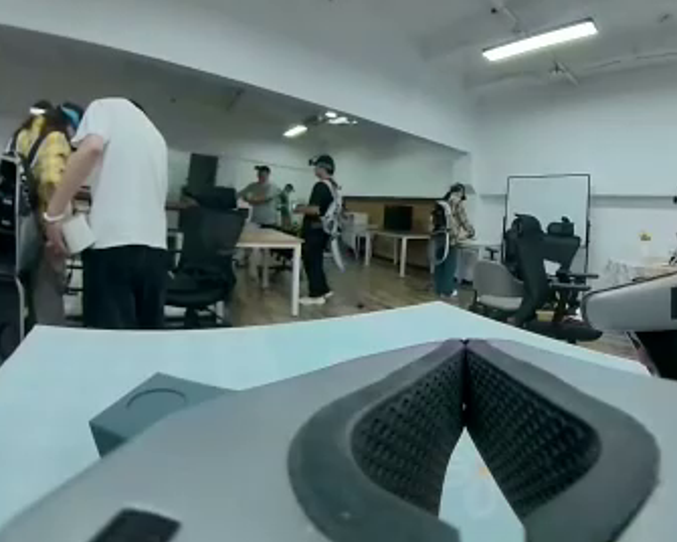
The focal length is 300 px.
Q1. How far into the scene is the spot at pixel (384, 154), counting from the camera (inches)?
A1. 217.1in.

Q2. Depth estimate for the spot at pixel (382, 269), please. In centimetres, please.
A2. 551.1cm.

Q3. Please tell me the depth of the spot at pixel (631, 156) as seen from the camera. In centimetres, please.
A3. 222.5cm.

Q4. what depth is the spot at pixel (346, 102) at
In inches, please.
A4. 121.2in.

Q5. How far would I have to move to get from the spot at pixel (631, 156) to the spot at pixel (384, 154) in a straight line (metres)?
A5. 4.248m.

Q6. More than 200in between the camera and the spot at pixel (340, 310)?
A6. No.

